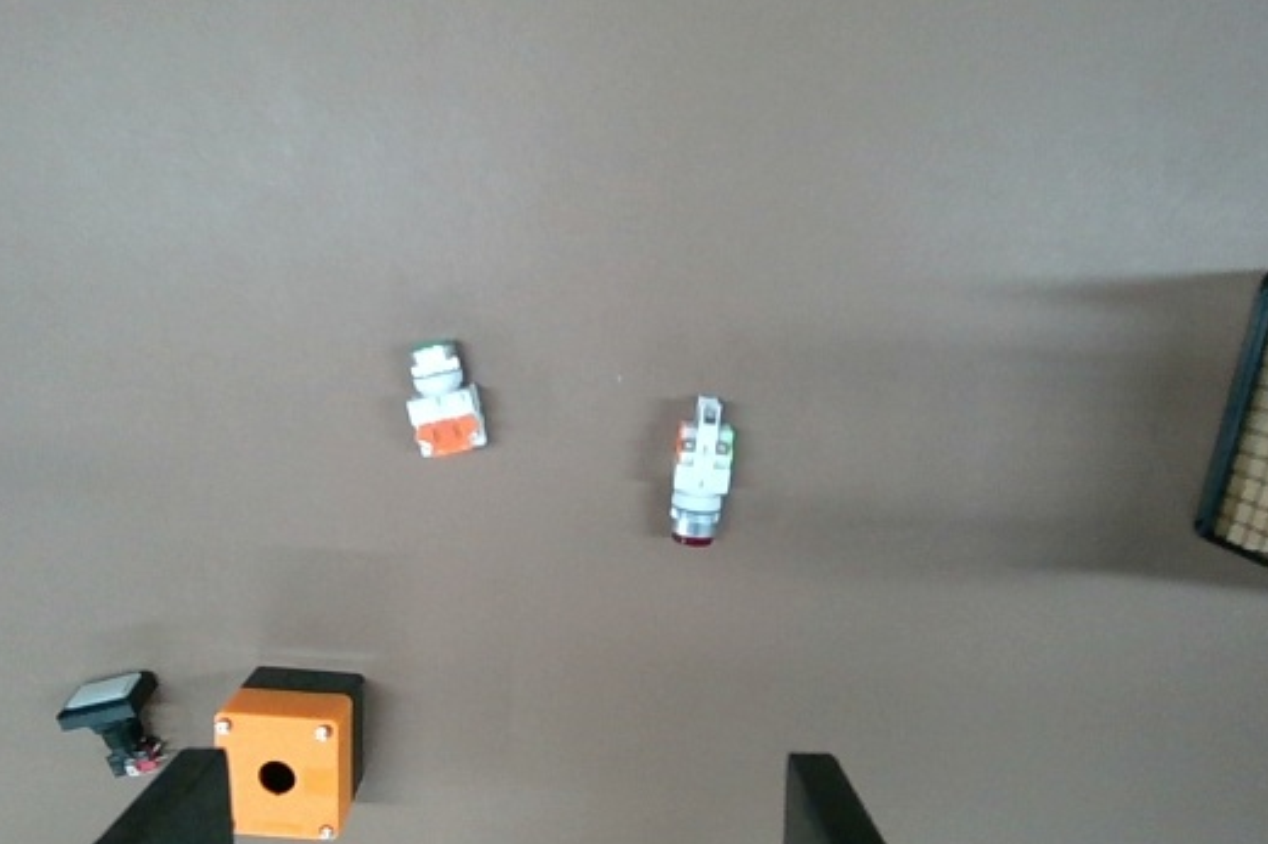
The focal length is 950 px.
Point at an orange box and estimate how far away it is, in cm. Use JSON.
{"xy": [293, 730], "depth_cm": 53.8}
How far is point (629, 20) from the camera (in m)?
0.509
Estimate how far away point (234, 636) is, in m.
0.592
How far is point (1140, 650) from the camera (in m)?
0.575
